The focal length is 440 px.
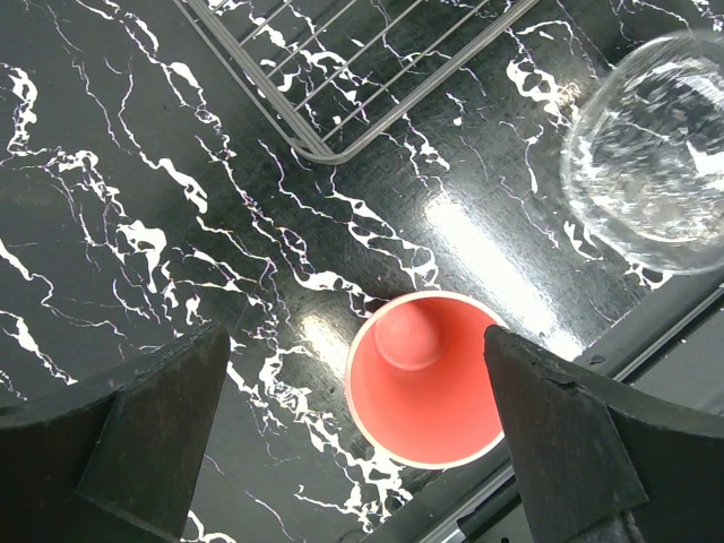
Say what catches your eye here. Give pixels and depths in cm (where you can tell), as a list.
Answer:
- glass bowl (651, 147)
- wire dish rack (322, 158)
- pink cup (424, 379): 31.9 cm

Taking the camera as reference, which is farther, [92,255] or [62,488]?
[92,255]

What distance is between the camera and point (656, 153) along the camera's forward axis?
0.33 metres

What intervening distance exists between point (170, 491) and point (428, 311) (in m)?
0.25

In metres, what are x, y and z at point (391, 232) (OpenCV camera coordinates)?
(0.021, -0.033, 0.335)

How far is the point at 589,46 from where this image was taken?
0.32 m

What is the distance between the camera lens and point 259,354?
0.34 meters

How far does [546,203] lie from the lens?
1.086ft

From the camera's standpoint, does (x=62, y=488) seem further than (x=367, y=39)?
No

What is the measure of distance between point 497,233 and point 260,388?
217 millimetres

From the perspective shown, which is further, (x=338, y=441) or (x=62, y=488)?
(x=338, y=441)

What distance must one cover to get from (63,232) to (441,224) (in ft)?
0.96

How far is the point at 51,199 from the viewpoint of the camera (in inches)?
13.32

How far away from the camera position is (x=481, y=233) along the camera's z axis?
1.093 ft

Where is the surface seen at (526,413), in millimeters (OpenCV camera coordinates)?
(42, 36, 113)

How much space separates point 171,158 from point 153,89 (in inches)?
2.12

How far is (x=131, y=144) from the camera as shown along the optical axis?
33.5cm

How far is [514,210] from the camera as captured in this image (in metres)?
0.33
